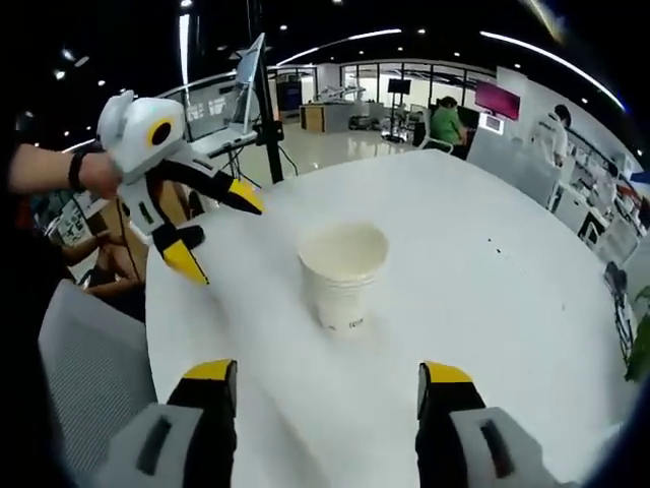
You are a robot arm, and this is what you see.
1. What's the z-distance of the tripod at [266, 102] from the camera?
445 mm
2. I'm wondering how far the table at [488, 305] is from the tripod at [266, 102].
669 mm
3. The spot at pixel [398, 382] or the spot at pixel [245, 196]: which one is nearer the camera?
the spot at pixel [398, 382]
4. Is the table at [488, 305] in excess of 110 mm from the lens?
yes
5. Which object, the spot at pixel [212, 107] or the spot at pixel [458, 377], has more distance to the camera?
the spot at pixel [212, 107]
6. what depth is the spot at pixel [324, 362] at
215 mm
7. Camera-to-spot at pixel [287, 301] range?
276 mm
